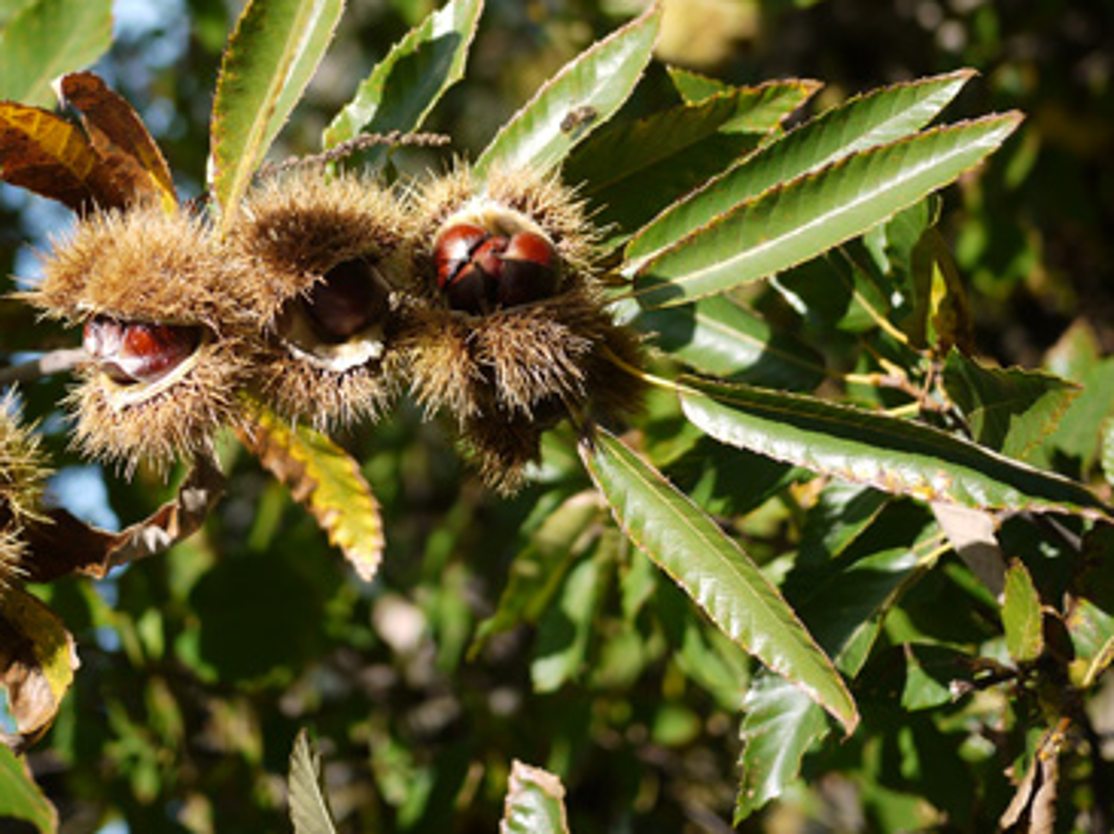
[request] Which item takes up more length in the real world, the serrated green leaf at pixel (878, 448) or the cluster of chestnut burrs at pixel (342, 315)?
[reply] cluster of chestnut burrs
